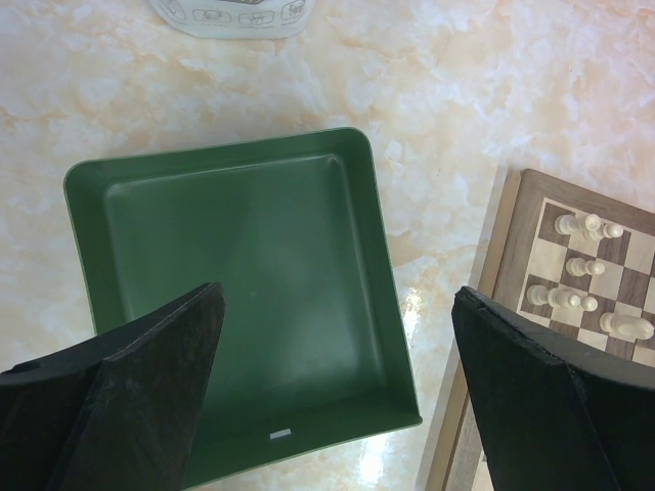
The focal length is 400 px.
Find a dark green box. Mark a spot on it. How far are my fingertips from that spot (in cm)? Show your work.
Where the fingertips would meet: pixel (335, 297), depth ≈ 14.9 cm
Dark green box: pixel (235, 307), depth ≈ 29.6 cm
Forward = object depth - fingertip depth = 29.6 - 14.9 = 14.7 cm
Right of the fingertips ≈ -7.3 cm
Down from the fingertips ≈ 2.6 cm
Straight-line distance = √(forward² + right² + down²) = √(14.7² + (-7.3)² + 2.6²) = 16.6 cm
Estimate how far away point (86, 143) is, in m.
0.276
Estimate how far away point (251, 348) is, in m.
0.297
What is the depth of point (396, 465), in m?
0.322
